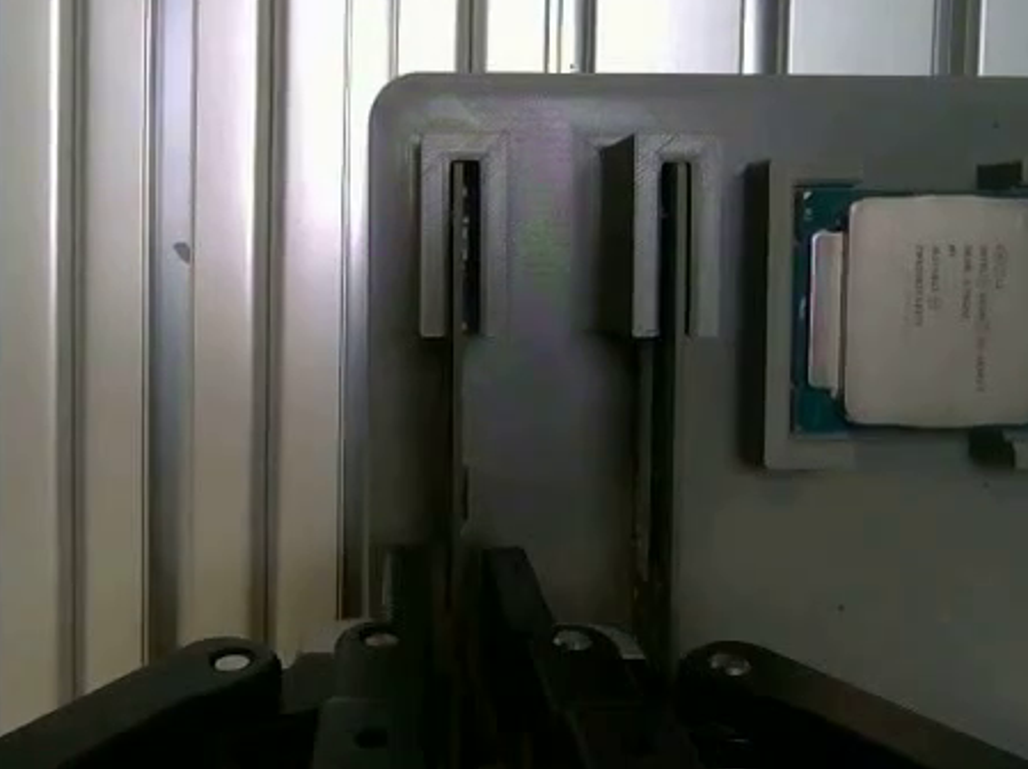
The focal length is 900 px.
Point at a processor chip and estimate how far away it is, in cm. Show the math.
Location: (944, 268)
Edge pixels: (946, 195), (946, 426)
Apparent size = 426 − 195 = 231 px
Actual size ≈ 4.2 cm
Distance from the camera = focal length × actual size / apparent size = 900 × 4.2 / 231 = 16.4 cm
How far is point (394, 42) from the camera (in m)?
0.184
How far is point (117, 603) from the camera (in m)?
0.187
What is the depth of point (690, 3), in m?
0.182
